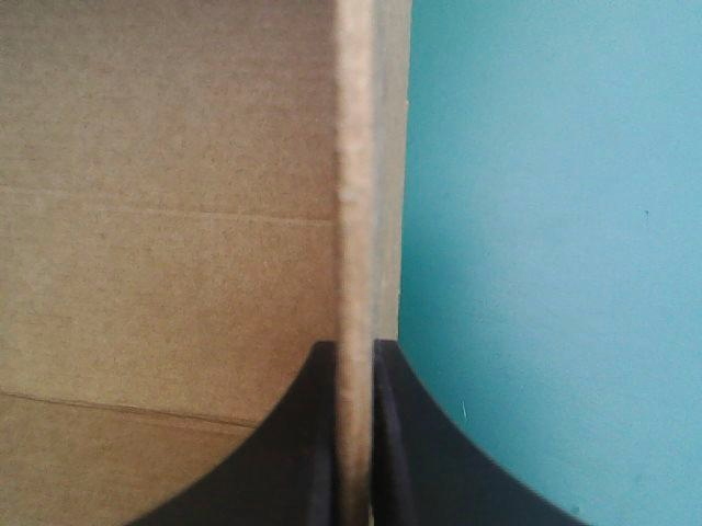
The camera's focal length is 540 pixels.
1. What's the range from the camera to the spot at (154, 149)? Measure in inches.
6.3 inches
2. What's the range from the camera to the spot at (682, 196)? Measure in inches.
12.5 inches
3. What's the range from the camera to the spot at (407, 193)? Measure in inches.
14.1 inches
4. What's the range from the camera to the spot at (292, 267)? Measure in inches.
6.5 inches
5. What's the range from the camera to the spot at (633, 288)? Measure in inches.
12.4 inches
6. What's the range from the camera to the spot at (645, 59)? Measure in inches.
13.3 inches
